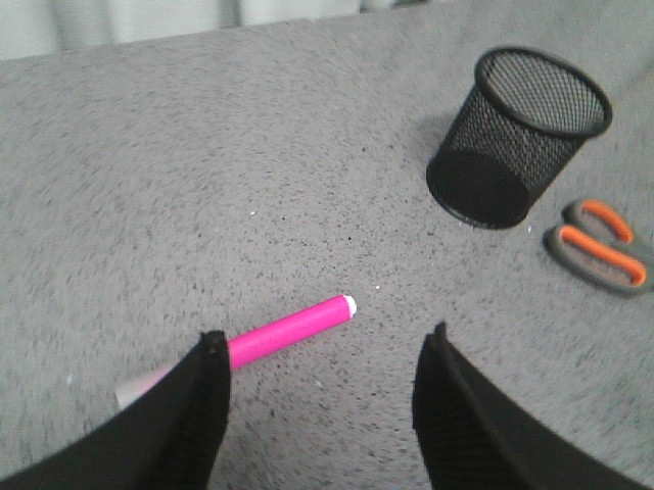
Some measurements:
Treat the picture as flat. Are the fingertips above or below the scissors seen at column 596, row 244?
Below
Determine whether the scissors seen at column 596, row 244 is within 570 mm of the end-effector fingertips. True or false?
True
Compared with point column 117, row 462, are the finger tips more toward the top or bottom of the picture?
Top
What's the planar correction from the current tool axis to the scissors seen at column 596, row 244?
Right by 191 mm, down by 65 mm
